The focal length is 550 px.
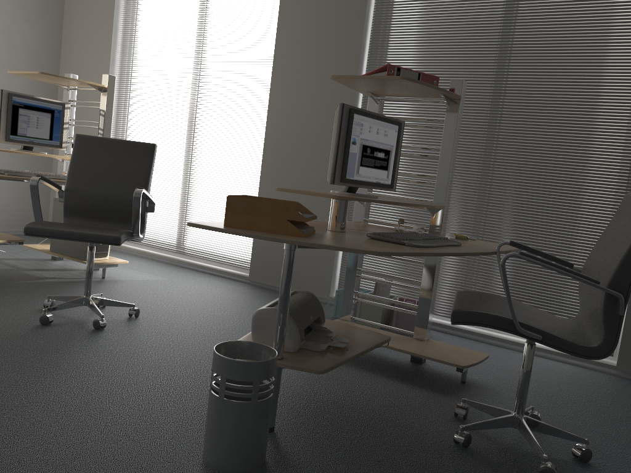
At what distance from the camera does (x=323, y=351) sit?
2150 mm

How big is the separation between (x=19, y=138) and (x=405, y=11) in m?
2.98

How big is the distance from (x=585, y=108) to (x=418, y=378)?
2.02 meters

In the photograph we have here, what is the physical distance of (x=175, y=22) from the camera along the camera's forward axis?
5.29 meters

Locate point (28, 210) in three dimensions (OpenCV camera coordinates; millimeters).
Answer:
(-3067, -280, 5843)

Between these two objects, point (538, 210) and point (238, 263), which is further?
point (238, 263)

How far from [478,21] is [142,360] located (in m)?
3.05

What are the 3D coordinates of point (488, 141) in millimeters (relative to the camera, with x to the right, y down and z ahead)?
(1184, -645, 3729)

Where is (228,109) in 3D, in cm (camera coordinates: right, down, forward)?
(-80, -116, 499)

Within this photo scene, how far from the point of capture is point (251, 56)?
485 cm

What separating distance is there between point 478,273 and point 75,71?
462 cm

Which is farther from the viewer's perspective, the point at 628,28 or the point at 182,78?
the point at 182,78

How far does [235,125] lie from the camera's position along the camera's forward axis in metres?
4.95

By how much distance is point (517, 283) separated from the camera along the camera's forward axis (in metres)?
3.66

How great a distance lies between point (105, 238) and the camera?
282 cm

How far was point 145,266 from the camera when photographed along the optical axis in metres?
4.88

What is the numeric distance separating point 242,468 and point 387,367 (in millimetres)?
1348

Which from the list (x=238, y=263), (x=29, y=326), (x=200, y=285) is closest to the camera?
(x=29, y=326)

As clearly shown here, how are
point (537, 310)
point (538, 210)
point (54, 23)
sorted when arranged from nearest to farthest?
1. point (537, 310)
2. point (538, 210)
3. point (54, 23)

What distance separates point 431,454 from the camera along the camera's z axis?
2006 millimetres

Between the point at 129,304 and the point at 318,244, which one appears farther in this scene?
the point at 129,304

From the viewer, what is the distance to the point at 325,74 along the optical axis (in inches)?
168

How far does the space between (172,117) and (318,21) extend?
1837 mm
